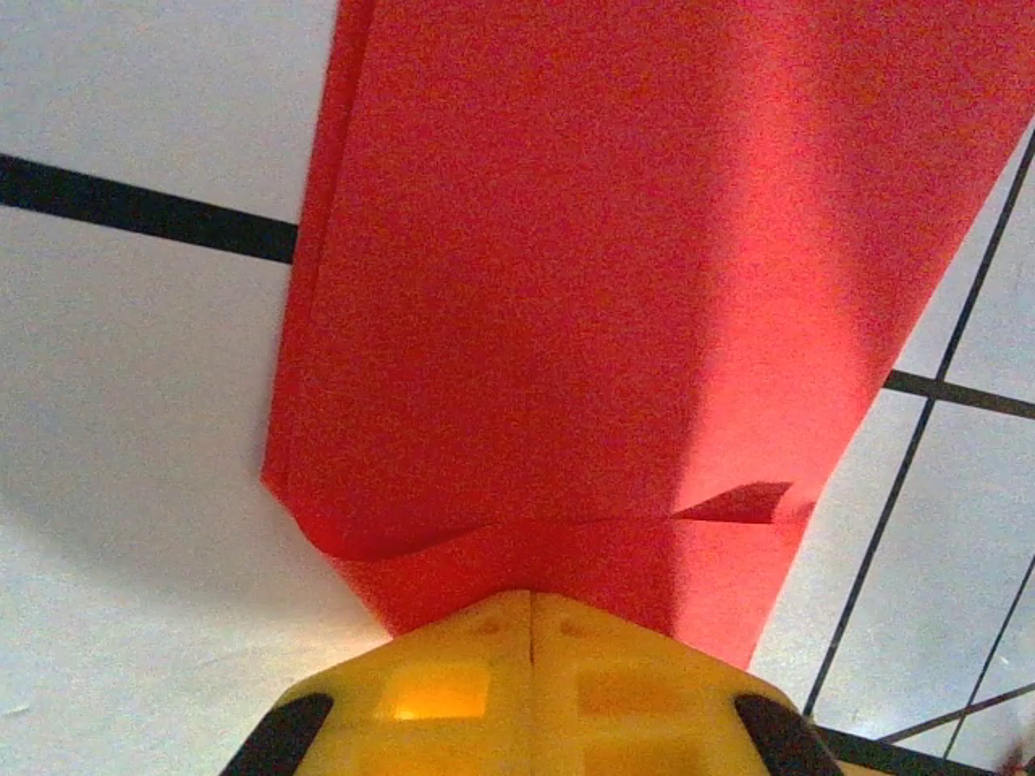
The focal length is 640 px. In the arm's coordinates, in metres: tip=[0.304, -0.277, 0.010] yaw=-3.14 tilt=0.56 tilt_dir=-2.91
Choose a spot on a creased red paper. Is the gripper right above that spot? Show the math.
Creased red paper: pixel (615, 291)
Where the gripper would land: (519, 619)
Offset right in the picture ≈ 0.013 m
Offset up in the picture ≈ 0.048 m
Picture right, in the arm's axes = (cos(yaw), sin(yaw)) = (cos(-3.14), sin(-3.14)) = (-1.000, -0.002)
Picture up, in the arm's axes = (-sin(yaw), cos(yaw)) = (0.002, -1.000)
Move = offset right × picture right + offset up × picture up = 0.013 × (-1.000, -0.002) + 0.048 × (0.002, -1.000) = (-0.013, -0.048) m
Target = tip + move = (0.304, -0.277) + (-0.013, -0.048) = (0.291, -0.325) m
Distance to move = √((-0.013)² + (-0.048)²) = 0.050 m
Lined up (within 0.02 m)? 0.050 ≥ 0.02, so no
